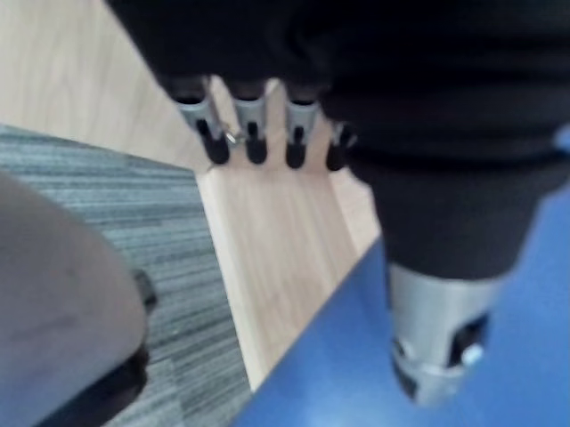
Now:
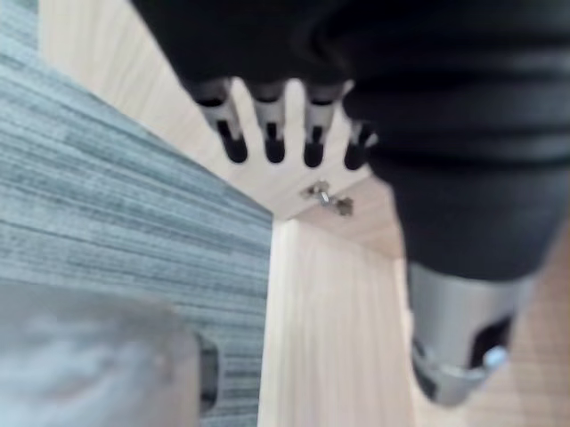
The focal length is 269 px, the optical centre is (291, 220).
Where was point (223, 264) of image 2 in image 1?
[157, 236]
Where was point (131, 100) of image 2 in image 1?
out of view
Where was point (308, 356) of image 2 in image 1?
[267, 287]
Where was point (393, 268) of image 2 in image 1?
[330, 182]
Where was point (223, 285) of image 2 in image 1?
[165, 255]
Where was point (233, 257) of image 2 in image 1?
[166, 226]
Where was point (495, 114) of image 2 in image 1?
on the gripper
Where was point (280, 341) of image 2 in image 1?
[238, 284]
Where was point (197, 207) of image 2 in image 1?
[102, 189]
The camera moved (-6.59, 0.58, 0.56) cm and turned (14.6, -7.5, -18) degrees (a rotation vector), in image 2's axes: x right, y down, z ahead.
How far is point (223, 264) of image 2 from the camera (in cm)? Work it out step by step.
Same point in image 1: (157, 236)
Lens distortion: small
Corrected for the turn = (157, 236) rotated by (-14.6, 7.5, 18) degrees = (186, 267)
Parallax in x = 186 - 223 = -37 px
Pixels from centre = 186 - 291 = -105 px
Depth = (focal length × move right - pixels from centre × move ahead) / parallax = (269 × (-6.59) - (-105) × 0.56) / (-37) = (-1772.71 - (-58.8)) / (-37) = -1713.91 / (-37) = 46.3 cm
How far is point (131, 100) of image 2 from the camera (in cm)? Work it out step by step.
Same point in image 1: out of view, so can't triangulate
Estimated depth ≈ 35.7 cm
